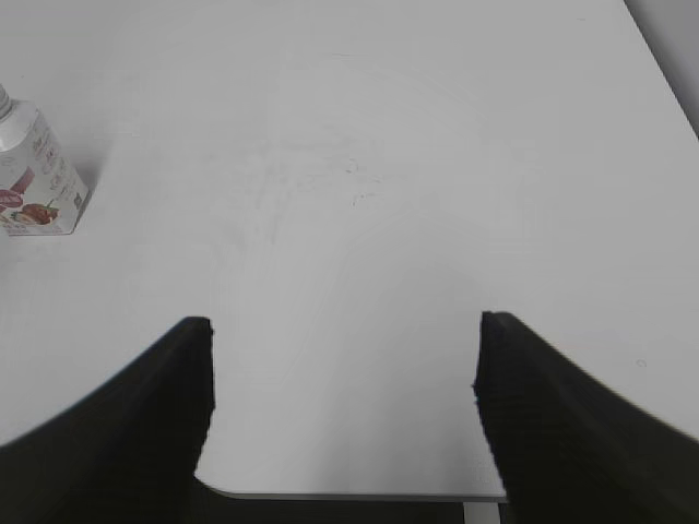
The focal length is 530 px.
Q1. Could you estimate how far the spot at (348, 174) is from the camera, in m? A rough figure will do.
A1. Roughly 0.48 m.

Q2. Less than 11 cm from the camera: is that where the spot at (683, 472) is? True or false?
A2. True.

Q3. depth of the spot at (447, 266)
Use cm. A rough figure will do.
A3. That's 41 cm.

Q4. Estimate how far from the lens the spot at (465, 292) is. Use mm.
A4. Its depth is about 400 mm.

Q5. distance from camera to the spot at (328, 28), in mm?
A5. It's 614 mm away.

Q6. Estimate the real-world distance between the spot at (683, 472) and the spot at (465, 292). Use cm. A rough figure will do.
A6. ~34 cm

